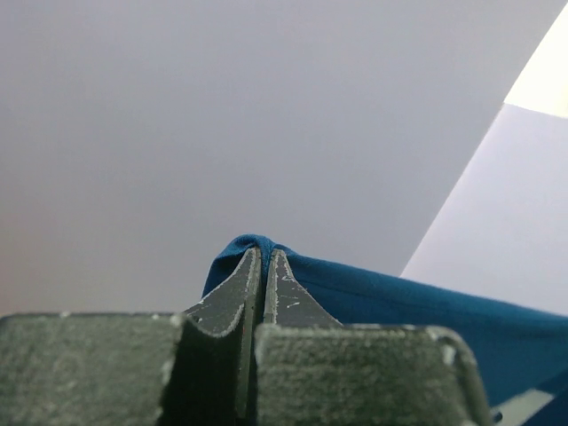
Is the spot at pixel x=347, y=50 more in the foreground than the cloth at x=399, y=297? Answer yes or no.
No.
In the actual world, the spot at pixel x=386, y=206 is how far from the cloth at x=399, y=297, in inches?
27.0
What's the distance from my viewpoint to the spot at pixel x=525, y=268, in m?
0.764
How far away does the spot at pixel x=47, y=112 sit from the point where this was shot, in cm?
48.5
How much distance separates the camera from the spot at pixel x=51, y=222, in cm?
55.8
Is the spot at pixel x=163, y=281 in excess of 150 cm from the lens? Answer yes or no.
No.
